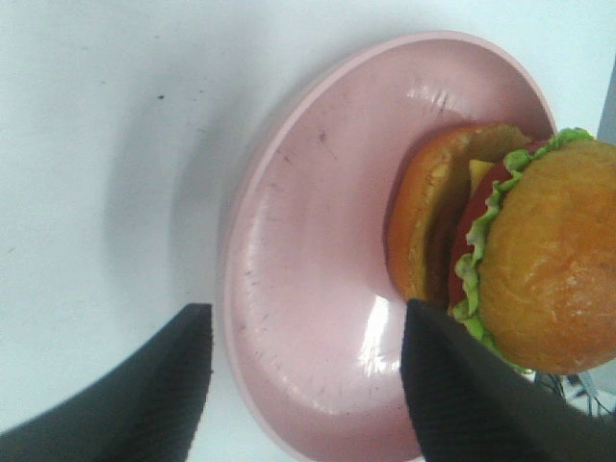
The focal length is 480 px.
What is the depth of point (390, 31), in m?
0.220
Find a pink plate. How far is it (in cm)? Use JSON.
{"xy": [309, 289], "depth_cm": 22.0}
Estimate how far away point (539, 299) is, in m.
0.184
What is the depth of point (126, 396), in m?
0.076
